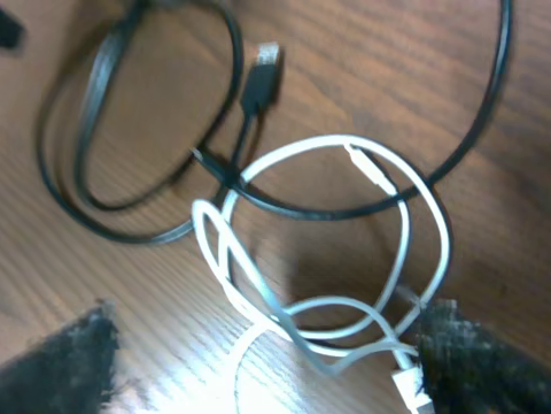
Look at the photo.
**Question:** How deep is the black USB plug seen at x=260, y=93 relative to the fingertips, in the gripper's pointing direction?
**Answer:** 129 millimeters

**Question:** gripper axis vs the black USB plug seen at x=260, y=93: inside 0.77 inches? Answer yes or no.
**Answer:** no

